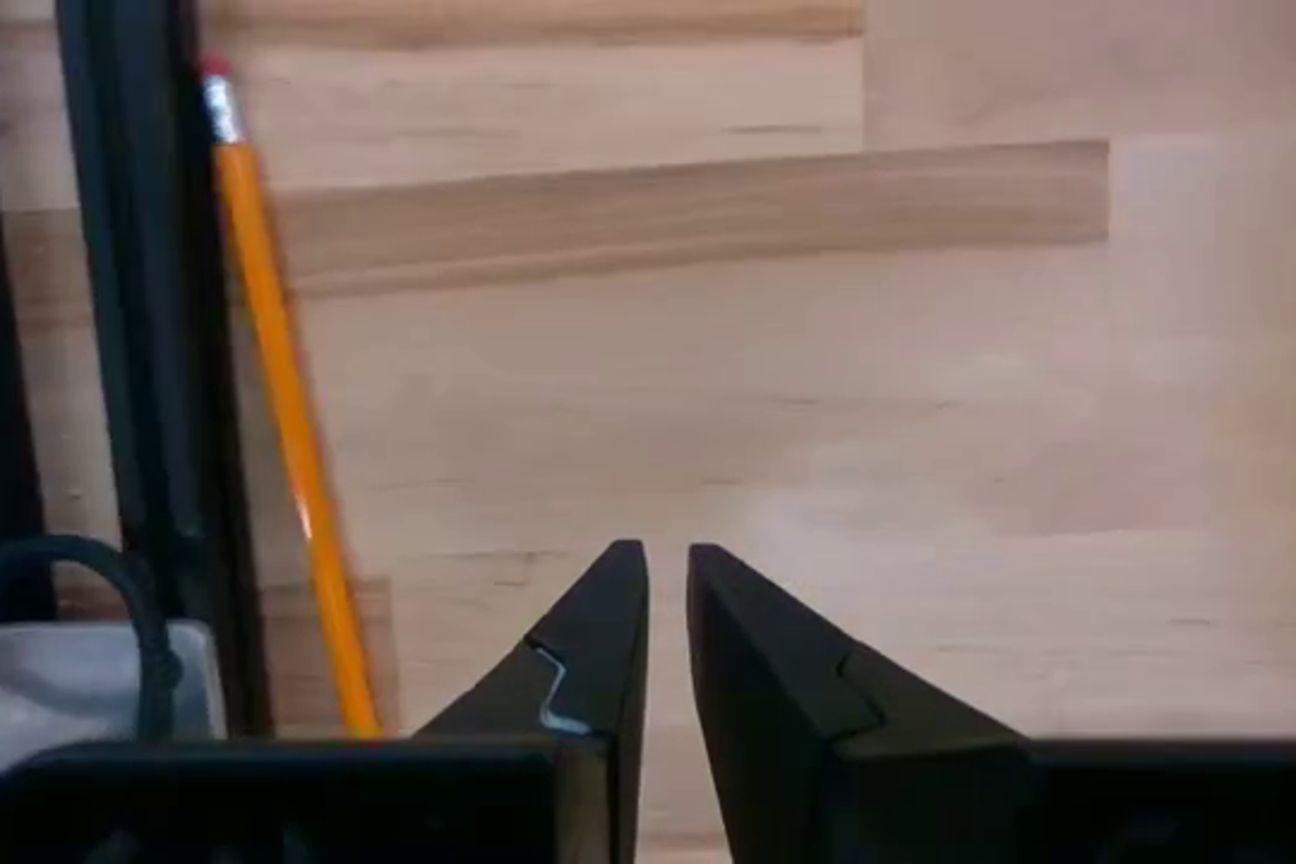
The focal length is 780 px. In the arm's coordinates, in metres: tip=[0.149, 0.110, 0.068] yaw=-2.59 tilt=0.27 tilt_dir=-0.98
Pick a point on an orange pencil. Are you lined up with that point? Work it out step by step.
Orange pencil: at (286, 411)
Spot straight below the gripper: (644, 497)
Offset right in the picture ≈ -0.086 m
Offset up in the picture ≈ 0.021 m
Picture right, in the arm's axes = (cos(yaw), sin(yaw)) = (cos(-2.59), sin(-2.59)) = (-0.852, -0.524)
Picture up, in the arm's axes = (-sin(yaw), cos(yaw)) = (0.524, -0.852)
Move = offset right · picture right + offset up · picture up = -0.086 · (-0.852, -0.524) + 0.021 · (0.524, -0.852) = (0.084, 0.027) m
Goal = tip + move = (0.149, 0.110) + (0.084, 0.027) = (0.233, 0.137) m
Length of the move = √(0.084² + 0.027²) = 0.088 m
Lined up (within 0.02 m)? 0.088 ≥ 0.02, so no
